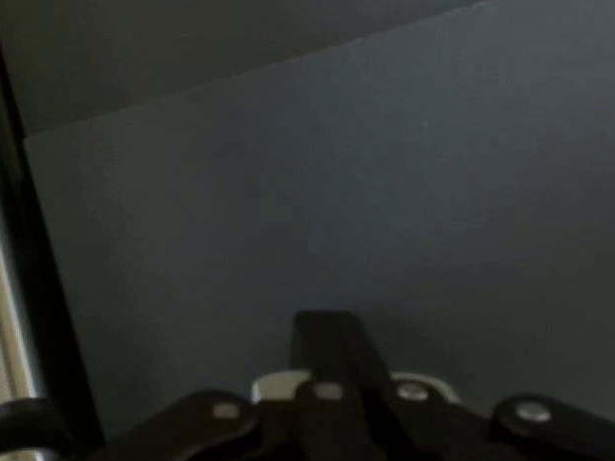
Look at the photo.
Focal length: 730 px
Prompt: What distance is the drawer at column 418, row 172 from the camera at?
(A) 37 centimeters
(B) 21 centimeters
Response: B

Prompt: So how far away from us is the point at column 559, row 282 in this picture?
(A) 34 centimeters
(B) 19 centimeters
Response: B

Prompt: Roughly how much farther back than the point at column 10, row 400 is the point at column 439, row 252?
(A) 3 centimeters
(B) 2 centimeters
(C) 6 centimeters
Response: C

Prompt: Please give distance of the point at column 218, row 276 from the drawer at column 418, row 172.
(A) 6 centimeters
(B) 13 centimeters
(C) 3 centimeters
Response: A

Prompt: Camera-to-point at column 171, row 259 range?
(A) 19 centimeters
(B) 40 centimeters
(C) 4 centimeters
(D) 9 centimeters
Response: A

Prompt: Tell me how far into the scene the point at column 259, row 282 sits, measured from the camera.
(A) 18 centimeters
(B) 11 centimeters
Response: A

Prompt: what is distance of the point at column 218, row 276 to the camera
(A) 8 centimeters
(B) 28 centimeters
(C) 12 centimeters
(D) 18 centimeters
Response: D

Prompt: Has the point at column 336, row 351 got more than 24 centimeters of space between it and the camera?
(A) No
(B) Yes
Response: A

